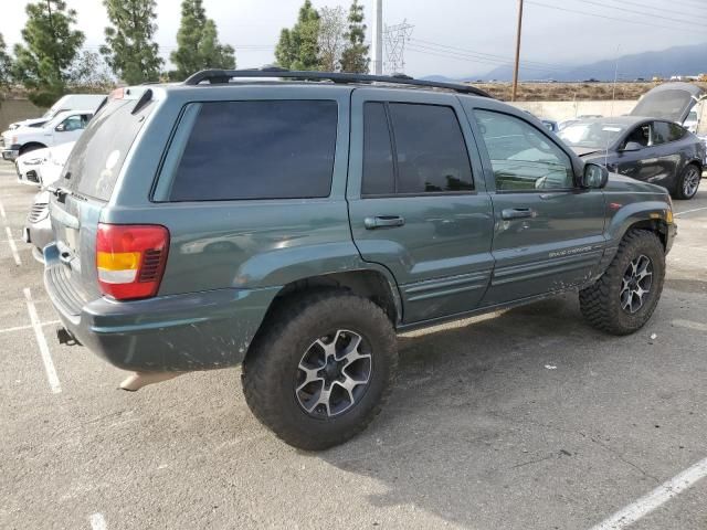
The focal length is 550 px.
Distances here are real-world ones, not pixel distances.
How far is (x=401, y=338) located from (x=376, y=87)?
2.15 m

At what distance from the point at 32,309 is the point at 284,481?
371cm

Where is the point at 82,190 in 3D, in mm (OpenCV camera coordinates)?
(-1398, -384, 2854)

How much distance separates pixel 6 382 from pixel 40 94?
1250 inches

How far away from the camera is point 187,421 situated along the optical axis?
3270mm

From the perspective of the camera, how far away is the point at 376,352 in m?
3.03

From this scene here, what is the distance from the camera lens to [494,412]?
11.0 feet

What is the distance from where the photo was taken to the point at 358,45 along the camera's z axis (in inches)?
1425

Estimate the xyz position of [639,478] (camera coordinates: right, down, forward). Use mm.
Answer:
(1410, 1055, 2732)

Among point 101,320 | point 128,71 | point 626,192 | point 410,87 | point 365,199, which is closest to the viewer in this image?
point 101,320

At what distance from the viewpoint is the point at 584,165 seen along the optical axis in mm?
4016

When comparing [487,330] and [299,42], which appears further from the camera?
[299,42]

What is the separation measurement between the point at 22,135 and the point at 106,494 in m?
16.0

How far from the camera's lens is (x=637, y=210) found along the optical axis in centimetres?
436

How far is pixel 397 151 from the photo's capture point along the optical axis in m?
3.10

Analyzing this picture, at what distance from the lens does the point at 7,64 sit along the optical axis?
3044cm

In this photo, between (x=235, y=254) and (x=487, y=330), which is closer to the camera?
(x=235, y=254)

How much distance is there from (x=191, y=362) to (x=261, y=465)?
70 cm

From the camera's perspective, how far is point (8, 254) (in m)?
7.22

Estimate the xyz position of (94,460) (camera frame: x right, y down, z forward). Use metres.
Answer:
(-1.35, 1.02, 2.88)

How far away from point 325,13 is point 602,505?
1452 inches

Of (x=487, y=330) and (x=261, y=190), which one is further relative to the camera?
(x=487, y=330)

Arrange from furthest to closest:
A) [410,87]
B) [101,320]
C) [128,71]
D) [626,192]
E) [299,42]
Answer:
[299,42]
[128,71]
[626,192]
[410,87]
[101,320]
